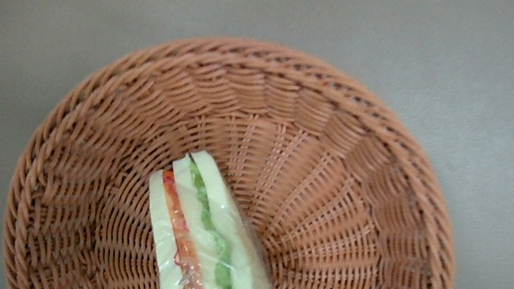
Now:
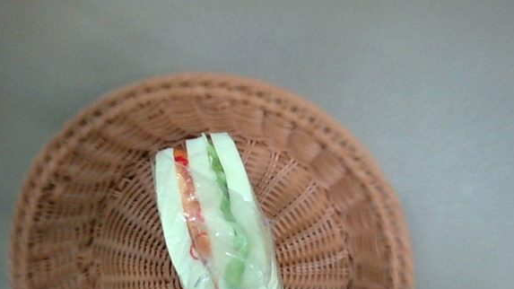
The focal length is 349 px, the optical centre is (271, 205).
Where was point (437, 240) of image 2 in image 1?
[471, 201]
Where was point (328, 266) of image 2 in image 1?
[354, 243]
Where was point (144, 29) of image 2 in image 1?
[123, 6]
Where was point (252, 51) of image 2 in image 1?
[243, 15]
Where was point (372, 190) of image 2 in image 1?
[397, 148]
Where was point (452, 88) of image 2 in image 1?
[472, 27]
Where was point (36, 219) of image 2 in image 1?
[29, 226]
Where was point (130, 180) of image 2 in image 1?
[127, 174]
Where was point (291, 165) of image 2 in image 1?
[301, 136]
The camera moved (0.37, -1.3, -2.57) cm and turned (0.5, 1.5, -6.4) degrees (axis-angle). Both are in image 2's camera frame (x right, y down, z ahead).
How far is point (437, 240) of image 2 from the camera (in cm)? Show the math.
In image 1: (471, 201)
Lens distortion: small
Corrected for the turn = (471, 201) rotated by (-0.5, -1.5, 6.4) degrees = (458, 226)
Parallax in x = 458 − 437 = 21 px
Pixels from centre = 458 − 271 = 187 px
Depth = (focal length × move right − pixels from centre × move ahead) / parallax = (349 × 0.37 − 187 × (-2.57)) / 21 = (129.13 − (-480.59)) / 21 = 609.72 / 21 = 29.0 cm
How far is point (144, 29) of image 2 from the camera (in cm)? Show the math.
In image 1: (123, 6)
Lens distortion: small
Corrected for the turn = (123, 6) rotated by (-0.5, -1.5, 6.4) degrees = (136, -8)
Parallax in y = -8 − 29 = -37 px
Pixels from centre = -8 − 205 = -213 px
Depth = (focal length × move down − pixels from centre × move ahead) / parallax = (349 × (-1.3) − (-213) × (-2.57)) / (-37) = (-453.7 − 547.41) / (-37) = -1001.11 / (-37) = 27.1 cm
